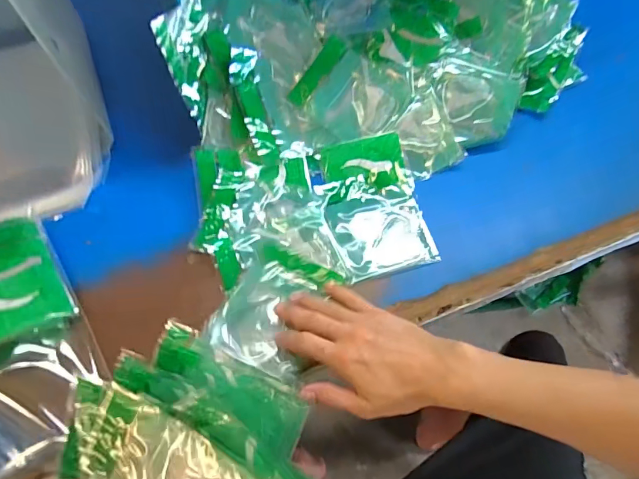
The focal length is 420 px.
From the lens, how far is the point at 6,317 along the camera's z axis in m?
0.446

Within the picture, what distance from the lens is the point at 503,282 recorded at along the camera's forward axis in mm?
454

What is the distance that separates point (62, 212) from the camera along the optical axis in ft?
1.754

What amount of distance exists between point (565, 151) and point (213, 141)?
1.468 feet

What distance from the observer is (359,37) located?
0.545 meters

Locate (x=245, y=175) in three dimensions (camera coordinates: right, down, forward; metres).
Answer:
(-0.090, -0.078, 0.530)

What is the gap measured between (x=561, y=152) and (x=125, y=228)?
1.798 feet

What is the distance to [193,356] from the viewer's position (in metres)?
0.397

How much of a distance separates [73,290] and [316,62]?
386 mm

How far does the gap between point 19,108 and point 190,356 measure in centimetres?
45.9

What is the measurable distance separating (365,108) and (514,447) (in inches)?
18.79

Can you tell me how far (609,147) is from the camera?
0.505m

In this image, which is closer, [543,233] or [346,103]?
[543,233]

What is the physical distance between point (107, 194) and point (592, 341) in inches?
48.69

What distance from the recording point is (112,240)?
52.0 centimetres

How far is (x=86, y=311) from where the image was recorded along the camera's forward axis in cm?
46.7

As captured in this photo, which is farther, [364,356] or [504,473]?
[504,473]

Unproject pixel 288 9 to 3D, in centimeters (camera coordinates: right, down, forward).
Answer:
(-3.8, -29.4, 54.5)

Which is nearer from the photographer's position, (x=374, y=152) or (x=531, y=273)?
(x=531, y=273)

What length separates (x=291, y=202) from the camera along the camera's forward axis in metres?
0.514

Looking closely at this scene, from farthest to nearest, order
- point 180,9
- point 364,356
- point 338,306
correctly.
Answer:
point 180,9 → point 338,306 → point 364,356

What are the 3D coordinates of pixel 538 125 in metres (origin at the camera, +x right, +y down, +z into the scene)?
(0.291, -0.152, 0.535)

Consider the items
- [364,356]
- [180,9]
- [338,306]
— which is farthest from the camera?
[180,9]
